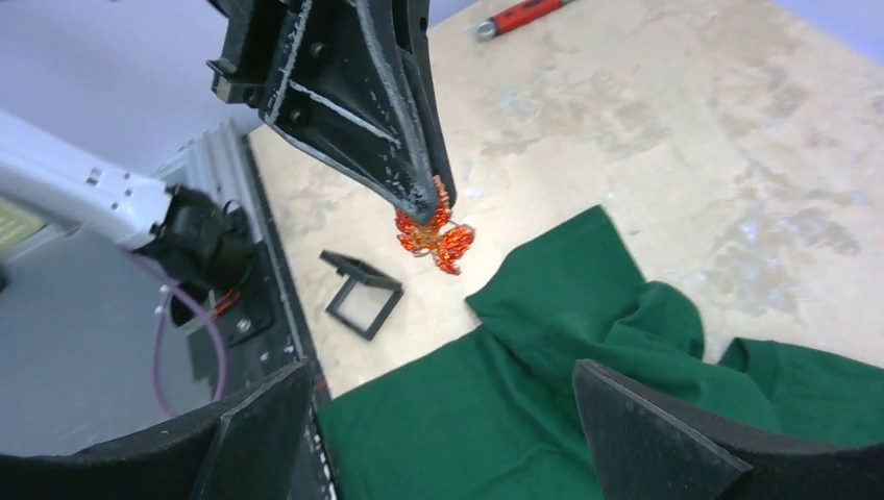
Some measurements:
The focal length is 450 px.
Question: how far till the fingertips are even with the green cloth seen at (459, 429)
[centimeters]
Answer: 12.8 cm.

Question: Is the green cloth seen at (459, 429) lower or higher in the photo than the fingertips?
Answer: Lower.

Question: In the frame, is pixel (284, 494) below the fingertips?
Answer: Yes.

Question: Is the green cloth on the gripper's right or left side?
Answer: Right.

